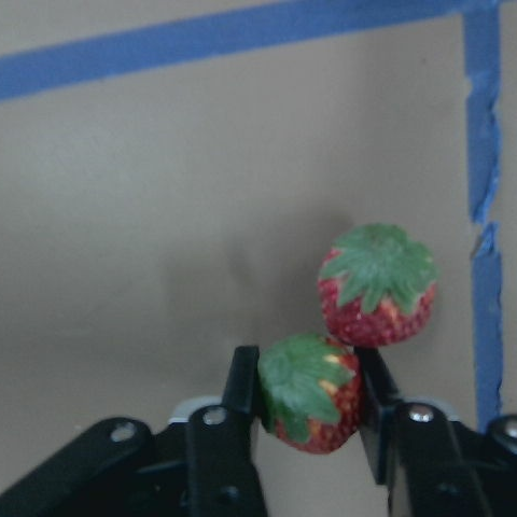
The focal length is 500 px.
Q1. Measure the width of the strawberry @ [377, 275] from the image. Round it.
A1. 3 cm

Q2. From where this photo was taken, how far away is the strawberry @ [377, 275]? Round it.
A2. 12 cm

